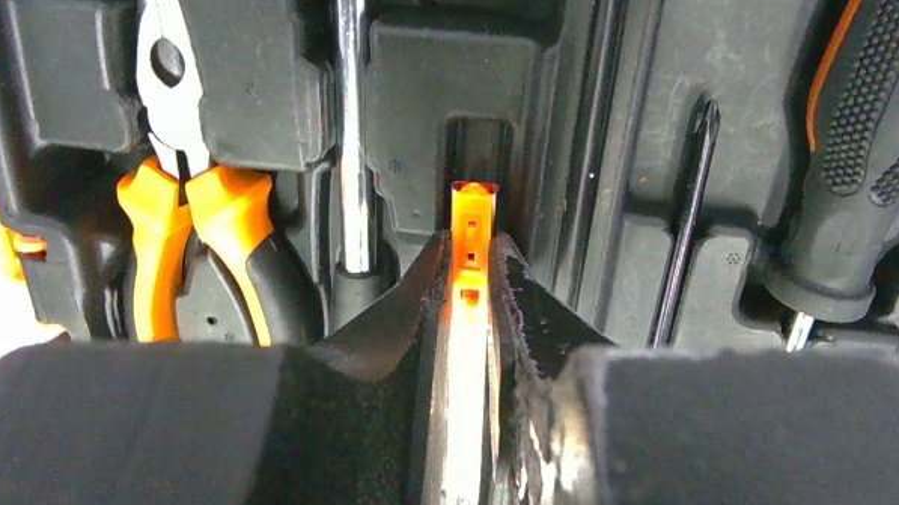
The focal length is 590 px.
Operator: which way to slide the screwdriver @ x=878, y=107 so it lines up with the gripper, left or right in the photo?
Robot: Left
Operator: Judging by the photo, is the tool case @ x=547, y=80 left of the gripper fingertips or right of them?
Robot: Right
